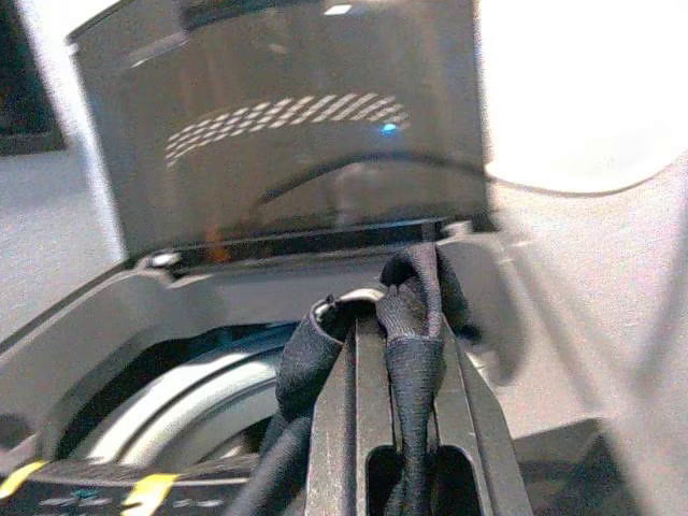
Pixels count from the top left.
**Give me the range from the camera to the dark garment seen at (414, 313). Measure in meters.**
0.086m

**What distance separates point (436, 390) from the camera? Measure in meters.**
0.076m

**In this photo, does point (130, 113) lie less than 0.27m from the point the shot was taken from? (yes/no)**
no

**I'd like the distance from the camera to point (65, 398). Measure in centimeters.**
42.0cm

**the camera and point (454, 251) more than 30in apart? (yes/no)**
no

